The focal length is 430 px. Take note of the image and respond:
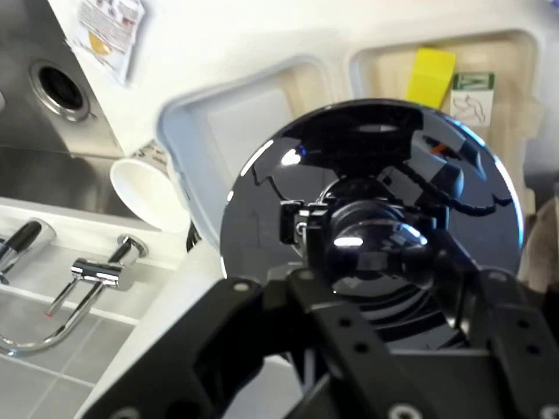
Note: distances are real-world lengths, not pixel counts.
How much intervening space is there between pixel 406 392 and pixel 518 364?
0.025 meters

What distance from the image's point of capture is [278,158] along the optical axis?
18.7 cm

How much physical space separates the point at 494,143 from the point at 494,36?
0.301ft

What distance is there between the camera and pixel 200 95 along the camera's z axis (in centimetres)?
36.1

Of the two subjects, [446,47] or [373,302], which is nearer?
[373,302]

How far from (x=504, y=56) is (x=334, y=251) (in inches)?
10.19

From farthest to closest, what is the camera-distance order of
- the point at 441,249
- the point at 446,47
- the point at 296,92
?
the point at 296,92
the point at 446,47
the point at 441,249

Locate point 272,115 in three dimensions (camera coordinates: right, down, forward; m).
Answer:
(-0.007, -0.090, 0.409)

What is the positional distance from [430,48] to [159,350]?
32.5cm

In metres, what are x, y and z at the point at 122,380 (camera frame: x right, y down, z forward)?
(-0.031, 0.034, 0.086)

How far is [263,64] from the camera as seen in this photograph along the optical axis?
0.403 meters

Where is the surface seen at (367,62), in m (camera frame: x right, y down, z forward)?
(0.075, -0.125, 0.361)

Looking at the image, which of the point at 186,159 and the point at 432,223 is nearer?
the point at 432,223

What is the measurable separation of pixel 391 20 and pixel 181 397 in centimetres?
33.1

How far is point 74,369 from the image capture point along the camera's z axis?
0.763 meters

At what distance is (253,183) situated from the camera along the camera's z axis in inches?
7.51

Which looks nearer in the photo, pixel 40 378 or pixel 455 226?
pixel 455 226

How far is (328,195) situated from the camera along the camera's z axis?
18.4cm

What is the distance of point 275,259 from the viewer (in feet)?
0.637

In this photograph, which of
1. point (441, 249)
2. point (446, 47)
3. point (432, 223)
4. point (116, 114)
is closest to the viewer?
point (441, 249)

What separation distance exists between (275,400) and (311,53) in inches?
17.00

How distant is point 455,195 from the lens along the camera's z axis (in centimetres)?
17.6

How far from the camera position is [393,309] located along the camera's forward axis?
0.177 meters
